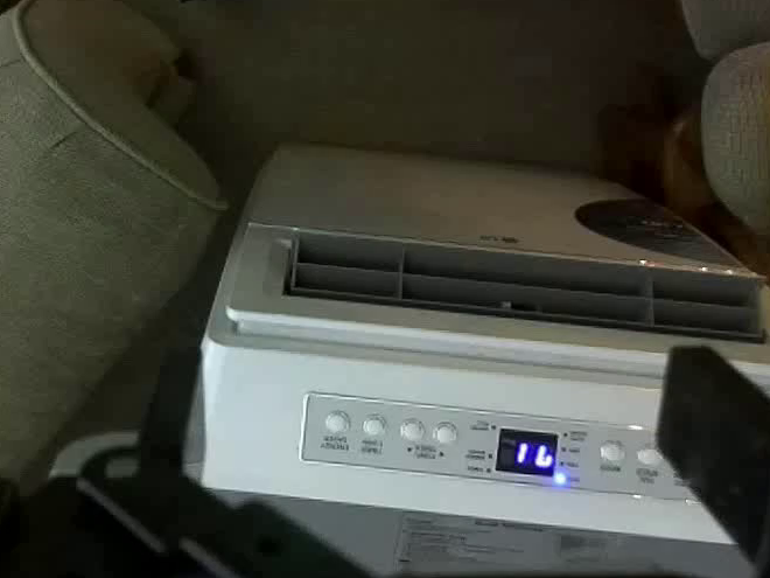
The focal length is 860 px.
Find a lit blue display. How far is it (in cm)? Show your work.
Pixel: (527, 452)
Opposite edges: (496, 450), (556, 456)
Span in pixels = √((556 − 496)² + (456 − 450)²) = 60 px
Actual span ≈ 4.1 cm
Depth = focal length × actual span / span in pixels = 860 × 4.1 / 60 = 58.8 cm
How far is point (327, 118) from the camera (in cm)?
133.0
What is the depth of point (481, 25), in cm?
128.7
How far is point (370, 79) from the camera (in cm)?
131.3
